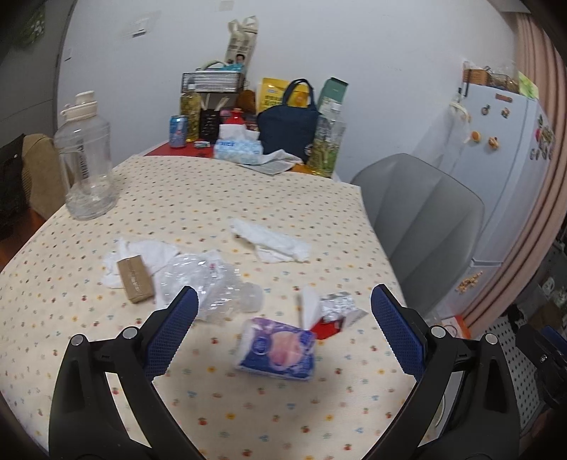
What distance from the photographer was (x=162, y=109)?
2.806 feet

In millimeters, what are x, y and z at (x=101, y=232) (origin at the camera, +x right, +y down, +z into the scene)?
(-300, 10, 267)

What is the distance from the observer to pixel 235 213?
1.258ft

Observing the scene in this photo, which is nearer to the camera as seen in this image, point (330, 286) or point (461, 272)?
point (330, 286)

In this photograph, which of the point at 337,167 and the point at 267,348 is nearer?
the point at 267,348

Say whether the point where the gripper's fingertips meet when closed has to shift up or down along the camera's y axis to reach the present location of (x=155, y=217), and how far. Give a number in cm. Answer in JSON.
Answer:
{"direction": "up", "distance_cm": 5.0}

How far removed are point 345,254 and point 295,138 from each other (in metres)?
0.463

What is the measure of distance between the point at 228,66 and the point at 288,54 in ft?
0.913

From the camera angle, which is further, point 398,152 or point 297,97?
point 398,152

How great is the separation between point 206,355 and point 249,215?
26.2 cm

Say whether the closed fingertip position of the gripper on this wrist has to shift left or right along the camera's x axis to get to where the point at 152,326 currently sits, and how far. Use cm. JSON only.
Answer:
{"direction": "left", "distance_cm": 5.1}

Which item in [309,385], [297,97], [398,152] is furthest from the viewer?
[398,152]

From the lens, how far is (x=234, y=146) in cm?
57.4

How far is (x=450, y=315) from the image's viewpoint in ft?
3.292

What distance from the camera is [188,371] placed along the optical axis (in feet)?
0.512

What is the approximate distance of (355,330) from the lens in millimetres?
232

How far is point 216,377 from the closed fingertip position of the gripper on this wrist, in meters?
0.125

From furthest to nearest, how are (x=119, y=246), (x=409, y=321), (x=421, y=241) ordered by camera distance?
1. (x=421, y=241)
2. (x=119, y=246)
3. (x=409, y=321)

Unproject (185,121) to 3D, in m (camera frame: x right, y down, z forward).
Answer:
(-0.330, -0.358, 0.625)

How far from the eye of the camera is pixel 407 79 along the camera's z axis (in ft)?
2.573

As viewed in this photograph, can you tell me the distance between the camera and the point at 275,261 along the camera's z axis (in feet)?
0.995

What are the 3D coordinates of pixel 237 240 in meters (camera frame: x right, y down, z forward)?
(-0.070, 0.021, 0.329)

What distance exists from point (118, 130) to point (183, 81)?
544mm

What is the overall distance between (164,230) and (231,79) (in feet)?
2.383

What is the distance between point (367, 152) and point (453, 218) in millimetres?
662

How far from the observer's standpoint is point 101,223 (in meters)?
0.285

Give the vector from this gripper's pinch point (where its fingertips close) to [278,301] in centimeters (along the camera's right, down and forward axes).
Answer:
(-0.6, 5.5, 12.1)
